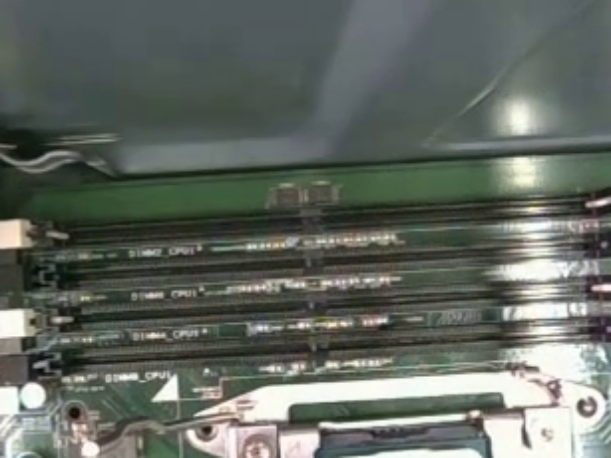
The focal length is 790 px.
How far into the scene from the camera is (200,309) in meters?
0.192

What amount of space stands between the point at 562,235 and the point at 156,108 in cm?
10.8

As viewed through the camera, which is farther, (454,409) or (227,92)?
(454,409)

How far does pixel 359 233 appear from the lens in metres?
0.196

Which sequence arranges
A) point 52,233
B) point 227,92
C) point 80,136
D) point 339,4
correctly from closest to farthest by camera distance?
point 339,4, point 227,92, point 80,136, point 52,233

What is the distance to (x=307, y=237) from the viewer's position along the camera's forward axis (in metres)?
0.195

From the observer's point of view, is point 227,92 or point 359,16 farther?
point 227,92

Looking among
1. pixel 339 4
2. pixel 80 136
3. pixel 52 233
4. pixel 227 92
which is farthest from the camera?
pixel 52 233

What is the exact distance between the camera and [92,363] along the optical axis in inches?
7.42

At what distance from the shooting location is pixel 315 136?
17.4 cm

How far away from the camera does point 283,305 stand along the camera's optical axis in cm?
19.3

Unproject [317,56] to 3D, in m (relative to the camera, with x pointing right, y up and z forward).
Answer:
(0.001, 0.025, 0.117)

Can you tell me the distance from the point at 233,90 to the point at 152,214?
68 mm

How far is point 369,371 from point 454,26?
10.5 cm

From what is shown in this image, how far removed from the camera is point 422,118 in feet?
0.533

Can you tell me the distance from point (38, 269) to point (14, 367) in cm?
2.3

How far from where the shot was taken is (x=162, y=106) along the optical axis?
0.141 m

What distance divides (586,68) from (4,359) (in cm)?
13.1

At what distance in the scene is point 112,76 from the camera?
12.1cm

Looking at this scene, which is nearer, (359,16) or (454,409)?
(359,16)

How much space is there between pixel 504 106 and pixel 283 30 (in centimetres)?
6.7

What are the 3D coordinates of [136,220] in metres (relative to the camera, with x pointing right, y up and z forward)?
(-0.042, 0.002, 0.193)

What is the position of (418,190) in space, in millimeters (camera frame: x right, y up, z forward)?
(27, 9, 199)
